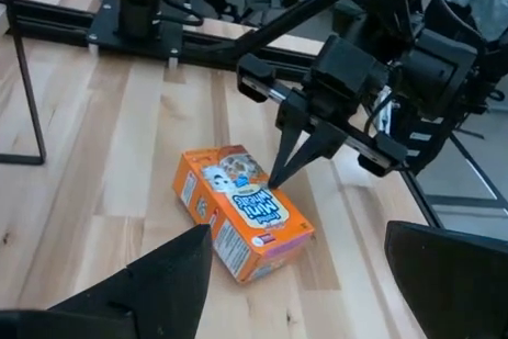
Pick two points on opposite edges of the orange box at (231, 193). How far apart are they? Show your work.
Actual span ≈ 13.0 cm
Edges: (200, 149), (282, 265)
Span in the image = √((282 - 200)² + (265 - 149)²) = 142 px
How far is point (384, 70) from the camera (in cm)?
29.7
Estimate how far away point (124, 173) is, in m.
0.359
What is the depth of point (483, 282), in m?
0.066
